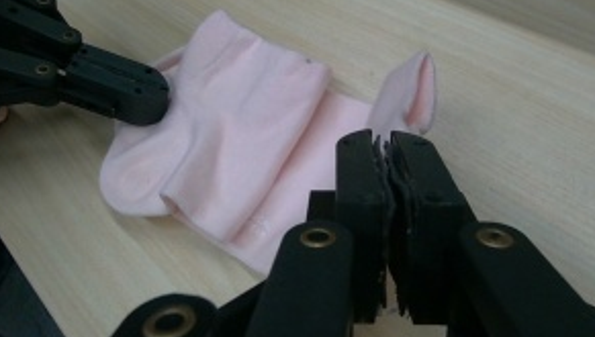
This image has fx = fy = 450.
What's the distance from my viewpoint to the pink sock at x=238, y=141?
7 inches.
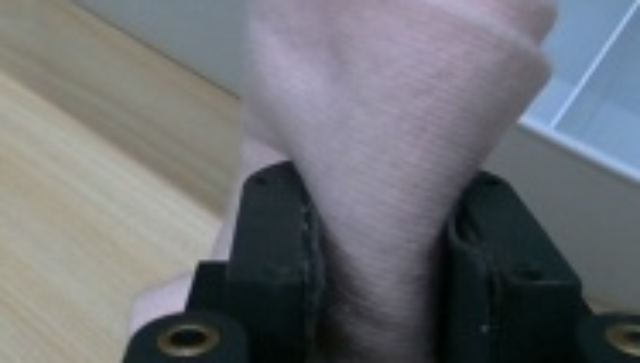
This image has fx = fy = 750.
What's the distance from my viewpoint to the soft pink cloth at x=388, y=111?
3 inches.
